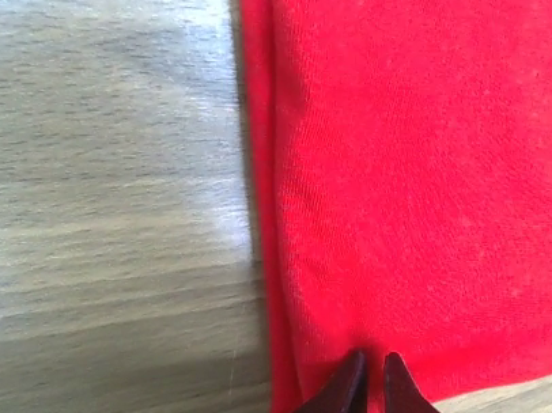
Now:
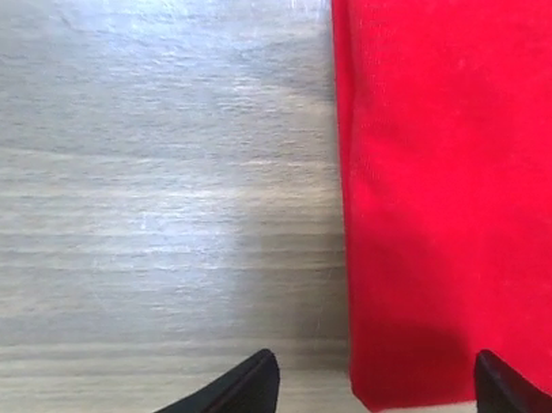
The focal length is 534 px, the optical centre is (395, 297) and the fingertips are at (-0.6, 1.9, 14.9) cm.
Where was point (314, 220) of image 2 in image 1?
[224, 248]
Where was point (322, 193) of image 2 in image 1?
[231, 214]
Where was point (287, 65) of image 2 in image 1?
[183, 59]
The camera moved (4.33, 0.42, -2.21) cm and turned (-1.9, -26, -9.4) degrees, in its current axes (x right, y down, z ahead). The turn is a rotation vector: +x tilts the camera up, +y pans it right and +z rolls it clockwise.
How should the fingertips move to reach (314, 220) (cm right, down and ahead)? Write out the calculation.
In image 1: (224, 248)
Lens distortion: small
Without the rotation = (224, 248) rotated by (1.9, 26, 9.4) degrees = (483, 225)
Parallax in x = 483 - 314 = 169 px
Pixels from centre = 483 - 395 = 88 px
Depth = (focal length * move right - pixels from centre * move ahead) / parallax = (534 * 4.33 - 88 * (-2.21)) / 169 = (2312.22 - (-194.48)) / 169 = 2506.7 / 169 = 14.8 cm
Right of the camera = (x - centre x) * depth / focal length = (314 - 395) * 14.8 / 534 = -2.2 cm
Down from the camera = (y - centre y) * depth / focal length = (220 - 297) * 14.8 / 534 = -2.1 cm
From the fingertips = (right, down, depth) - fingertips = (-2.2, -2.1, 14.8) - (-0.6, 1.9, 14.9) = (-1.6, -4.0, -0.1) cm
Would closing now pinch that exact spot? no
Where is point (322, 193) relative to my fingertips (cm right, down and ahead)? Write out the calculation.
In image 1: (231, 214)
Lens distortion: small
Without the rotation = (231, 214) rotated by (1.9, 26, 9.4) degrees = (495, 193)
Parallax in x = 495 - 322 = 173 px
Pixels from centre = 495 - 395 = 100 px
Depth = (focal length * move right - pixels from centre * move ahead) / parallax = (534 * 4.33 - 100 * (-2.21)) / 173 = (2312.22 - (-221)) / 173 = 2533.22 / 173 = 14.6 cm
Right of the camera = (x - centre x) * depth / focal length = (322 - 395) * 14.6 / 534 = -2.0 cm
Down from the camera = (y - centre y) * depth / focal length = (193 - 297) * 14.6 / 534 = -2.8 cm
From the fingertips = (right, down, depth) - fingertips = (-2.0, -2.8, 14.6) - (-0.6, 1.9, 14.9) = (-1.4, -4.7, -0.3) cm
Would closing now pinch that exact spot? no
